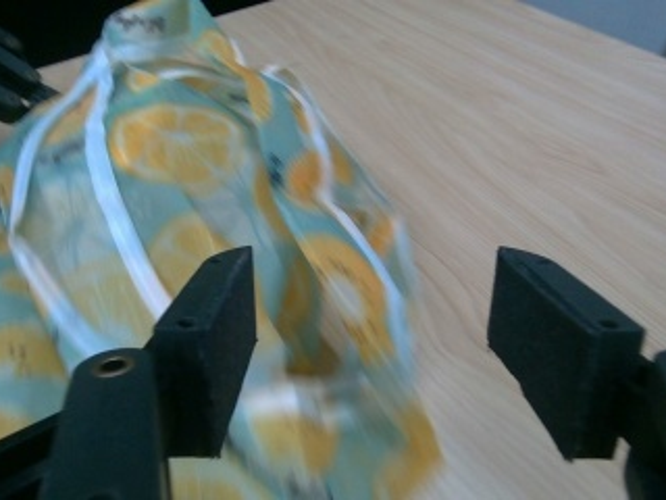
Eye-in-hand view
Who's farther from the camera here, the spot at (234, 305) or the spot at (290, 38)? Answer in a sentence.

The spot at (290, 38), it's more distant.

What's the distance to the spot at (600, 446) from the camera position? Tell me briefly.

Depth: 0.073 metres.

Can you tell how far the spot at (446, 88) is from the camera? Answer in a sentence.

It's roughly 0.390 metres from the lens.

